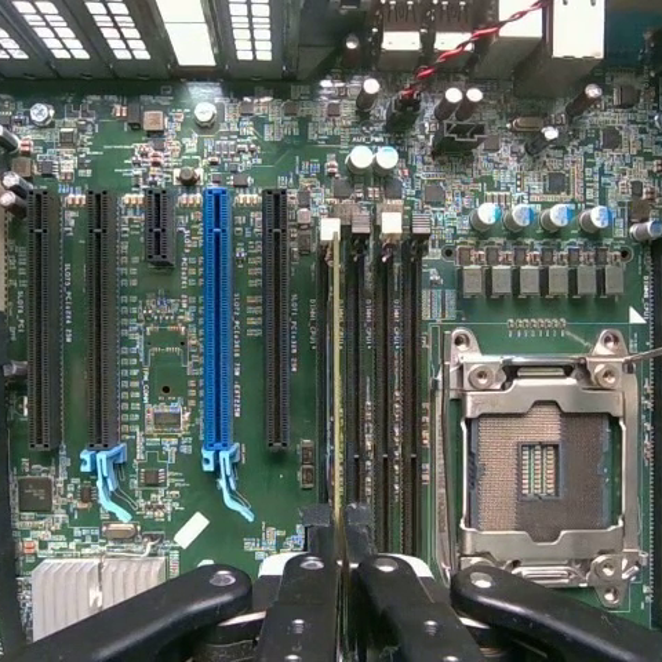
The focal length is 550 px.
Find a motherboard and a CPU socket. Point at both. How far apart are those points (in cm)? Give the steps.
Motherboard: pixel (254, 378), depth: about 19.8 cm
CPU socket: pixel (545, 426), depth: about 19.8 cm
Gap across the image: about 10.8 cm
Depth gap = 19.8 - 19.8 = 0.0 cm
Straight-line distance = sqrt(gap across the image^2 + depth gap^2) = sqrt(10.8^2 + 0.0^2) = 10.8 cm
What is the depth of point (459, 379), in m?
0.197
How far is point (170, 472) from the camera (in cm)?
19.7
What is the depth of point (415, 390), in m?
0.198
